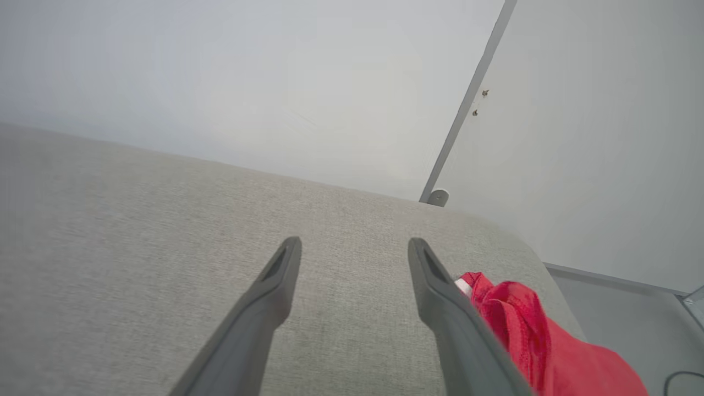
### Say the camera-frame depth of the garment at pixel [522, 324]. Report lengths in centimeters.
19 cm

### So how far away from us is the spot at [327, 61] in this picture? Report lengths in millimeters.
433 mm

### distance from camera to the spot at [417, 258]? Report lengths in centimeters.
10 cm

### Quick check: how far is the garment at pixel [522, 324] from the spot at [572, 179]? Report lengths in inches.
24 in

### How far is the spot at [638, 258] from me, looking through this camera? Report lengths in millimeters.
751 mm

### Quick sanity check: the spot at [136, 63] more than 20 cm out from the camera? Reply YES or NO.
YES

